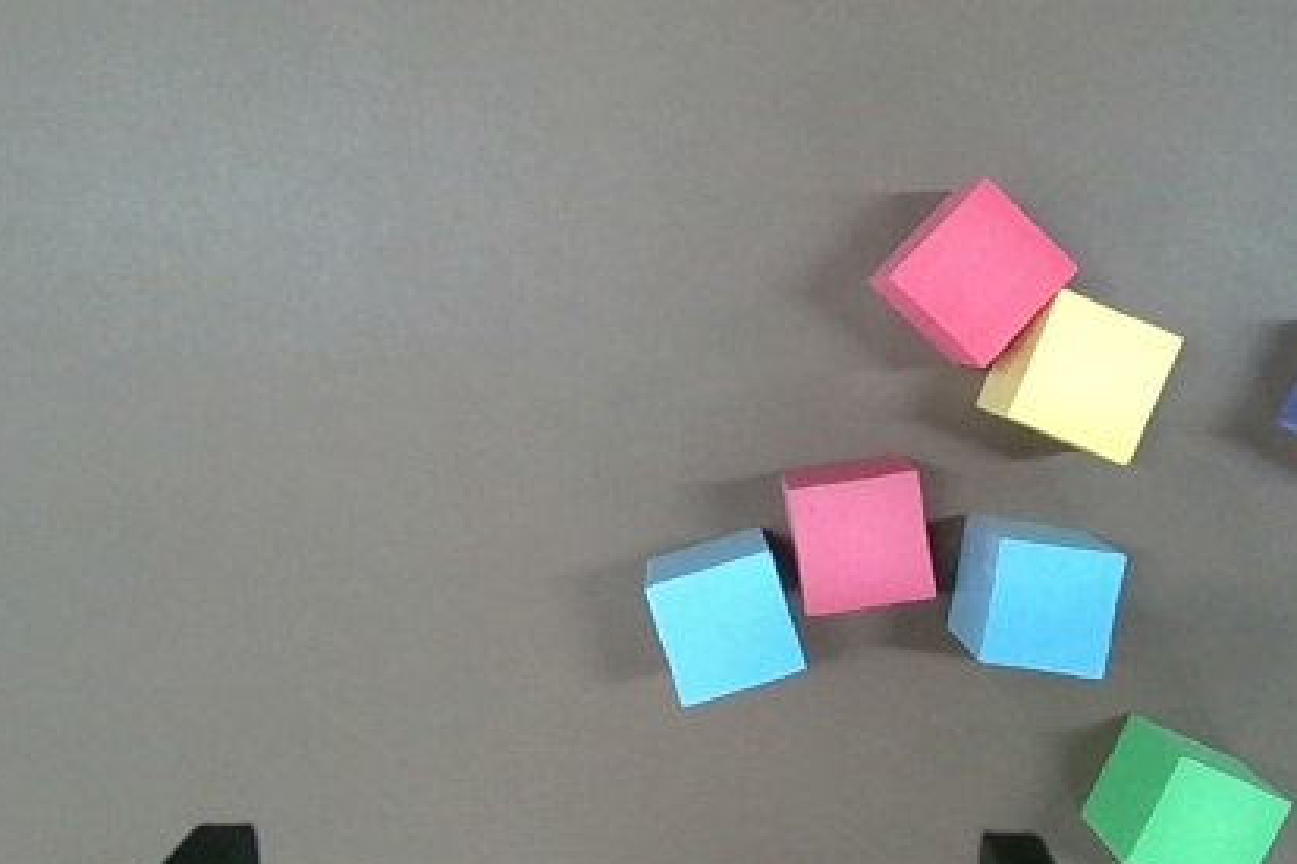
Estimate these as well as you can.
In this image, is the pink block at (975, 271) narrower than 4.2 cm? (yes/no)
No
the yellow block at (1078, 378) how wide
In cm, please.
6.7 cm
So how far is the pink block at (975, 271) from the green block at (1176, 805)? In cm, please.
26.8 cm
